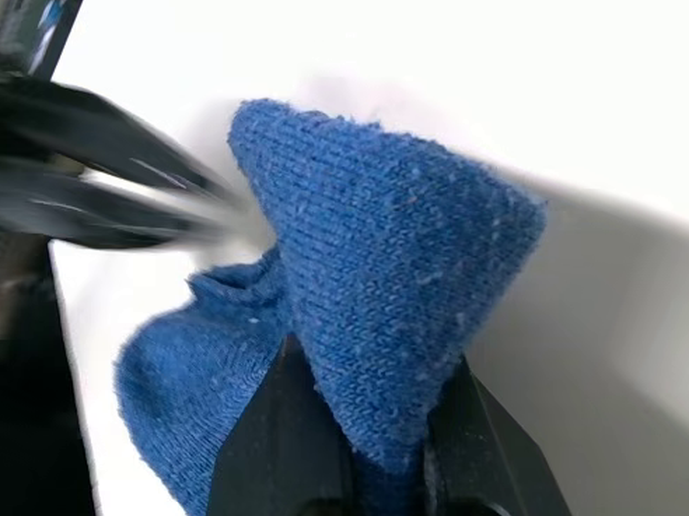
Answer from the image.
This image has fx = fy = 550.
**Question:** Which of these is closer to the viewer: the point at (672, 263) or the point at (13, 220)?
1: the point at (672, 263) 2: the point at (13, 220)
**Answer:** 1

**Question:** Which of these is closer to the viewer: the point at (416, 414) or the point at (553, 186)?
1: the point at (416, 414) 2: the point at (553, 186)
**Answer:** 1

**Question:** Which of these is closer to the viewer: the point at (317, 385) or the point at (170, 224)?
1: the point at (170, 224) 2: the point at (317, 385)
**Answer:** 2

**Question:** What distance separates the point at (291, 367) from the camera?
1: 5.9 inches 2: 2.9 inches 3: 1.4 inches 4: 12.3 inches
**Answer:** 2

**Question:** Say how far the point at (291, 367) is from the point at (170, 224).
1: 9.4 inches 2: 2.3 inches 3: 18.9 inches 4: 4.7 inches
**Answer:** 2

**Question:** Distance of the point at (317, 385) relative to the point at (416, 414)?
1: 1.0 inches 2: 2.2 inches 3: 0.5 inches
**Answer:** 3

